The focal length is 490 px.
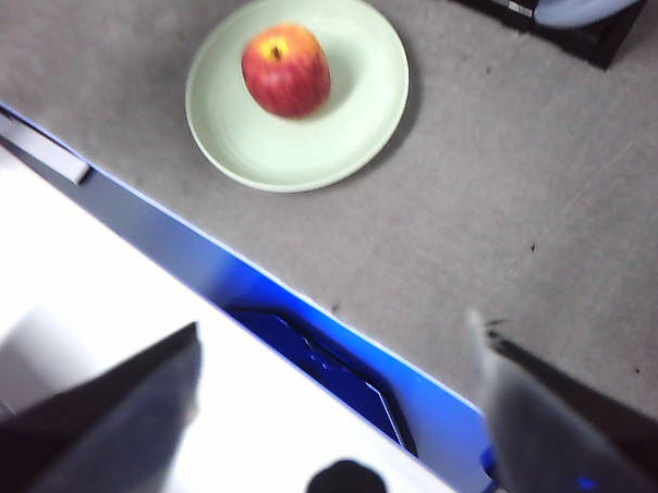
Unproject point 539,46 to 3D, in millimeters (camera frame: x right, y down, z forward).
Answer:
(186, -177, 430)

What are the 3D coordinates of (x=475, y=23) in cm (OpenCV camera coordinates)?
(13.4, -20.4, 44.6)

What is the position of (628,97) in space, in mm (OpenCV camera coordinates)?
(250, -125, 406)

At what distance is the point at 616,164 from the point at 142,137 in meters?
0.415

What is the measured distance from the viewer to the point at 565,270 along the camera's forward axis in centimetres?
37.8

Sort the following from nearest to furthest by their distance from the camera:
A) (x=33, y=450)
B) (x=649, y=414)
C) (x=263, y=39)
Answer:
1. (x=33, y=450)
2. (x=649, y=414)
3. (x=263, y=39)

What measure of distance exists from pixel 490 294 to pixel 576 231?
0.084 m

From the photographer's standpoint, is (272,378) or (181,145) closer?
(272,378)

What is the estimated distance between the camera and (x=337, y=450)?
0.365 meters

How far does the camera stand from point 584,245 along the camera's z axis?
0.380m

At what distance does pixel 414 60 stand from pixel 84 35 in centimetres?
33.8

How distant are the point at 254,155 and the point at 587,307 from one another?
0.981ft

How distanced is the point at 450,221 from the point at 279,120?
17.8cm

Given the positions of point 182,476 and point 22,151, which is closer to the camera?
point 182,476

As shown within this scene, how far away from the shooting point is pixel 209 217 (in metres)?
0.435

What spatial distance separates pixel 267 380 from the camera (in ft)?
1.273

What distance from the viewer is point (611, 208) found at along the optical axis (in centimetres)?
38.4

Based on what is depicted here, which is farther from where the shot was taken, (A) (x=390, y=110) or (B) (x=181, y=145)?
(B) (x=181, y=145)

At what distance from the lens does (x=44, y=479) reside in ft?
0.227

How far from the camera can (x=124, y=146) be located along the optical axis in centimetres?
46.5

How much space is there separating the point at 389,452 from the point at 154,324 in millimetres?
215

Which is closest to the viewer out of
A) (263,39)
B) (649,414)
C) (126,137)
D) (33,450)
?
(33,450)

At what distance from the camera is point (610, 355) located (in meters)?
0.358
